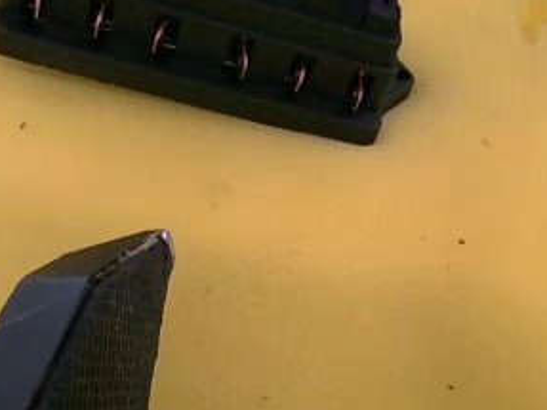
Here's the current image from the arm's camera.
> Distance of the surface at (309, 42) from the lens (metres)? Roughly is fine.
0.17 m
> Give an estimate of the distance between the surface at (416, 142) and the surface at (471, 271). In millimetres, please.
38 mm
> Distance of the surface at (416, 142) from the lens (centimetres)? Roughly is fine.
19 cm
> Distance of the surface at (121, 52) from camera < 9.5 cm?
no
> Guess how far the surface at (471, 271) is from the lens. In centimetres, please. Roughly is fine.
17 cm
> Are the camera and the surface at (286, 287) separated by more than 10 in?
no
